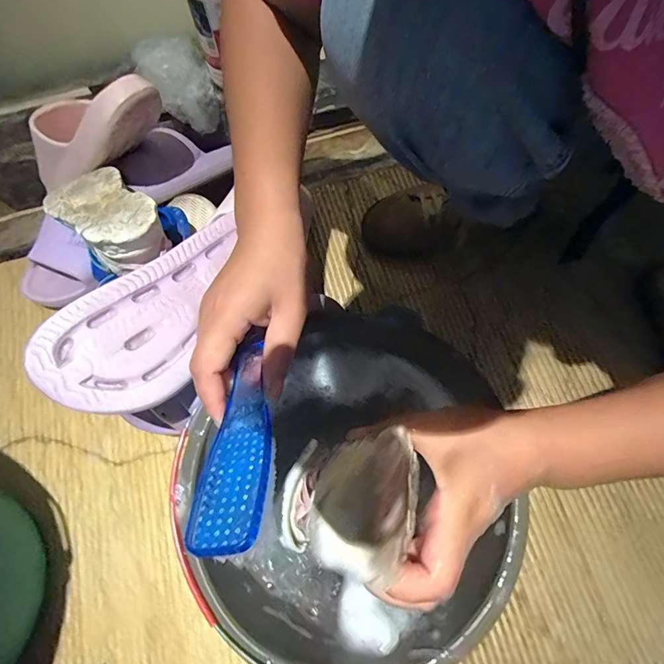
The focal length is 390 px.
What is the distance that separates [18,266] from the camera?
0.57 meters

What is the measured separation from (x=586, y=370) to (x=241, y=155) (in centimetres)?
48.6

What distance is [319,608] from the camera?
342mm

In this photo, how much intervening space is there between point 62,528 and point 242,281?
0.43 m

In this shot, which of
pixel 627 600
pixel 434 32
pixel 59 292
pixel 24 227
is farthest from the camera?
pixel 24 227

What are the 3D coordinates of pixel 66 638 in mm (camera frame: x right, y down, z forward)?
(-292, 338, 430)

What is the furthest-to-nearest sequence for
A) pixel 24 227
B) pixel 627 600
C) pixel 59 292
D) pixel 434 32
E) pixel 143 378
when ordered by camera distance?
1. pixel 24 227
2. pixel 59 292
3. pixel 627 600
4. pixel 143 378
5. pixel 434 32

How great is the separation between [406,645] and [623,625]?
29.5cm

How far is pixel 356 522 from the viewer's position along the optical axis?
7.03 inches

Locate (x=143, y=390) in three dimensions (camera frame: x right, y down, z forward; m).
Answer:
(-0.150, 0.047, 0.309)

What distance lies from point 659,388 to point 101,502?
56.5cm

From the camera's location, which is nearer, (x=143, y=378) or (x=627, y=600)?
(x=143, y=378)

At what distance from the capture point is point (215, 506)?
214 mm

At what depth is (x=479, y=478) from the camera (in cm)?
23.1

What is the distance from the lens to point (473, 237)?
1.693 feet

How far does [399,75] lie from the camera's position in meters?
0.20

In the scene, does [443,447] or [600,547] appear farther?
[600,547]

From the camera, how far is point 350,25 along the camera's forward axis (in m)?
0.20

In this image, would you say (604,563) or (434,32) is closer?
(434,32)

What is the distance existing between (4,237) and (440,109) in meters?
0.70

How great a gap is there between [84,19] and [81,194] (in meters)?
0.29

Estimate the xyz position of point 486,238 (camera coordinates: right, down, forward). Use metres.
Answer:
(0.206, -0.125, 0.515)

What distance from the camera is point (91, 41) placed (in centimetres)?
53.0
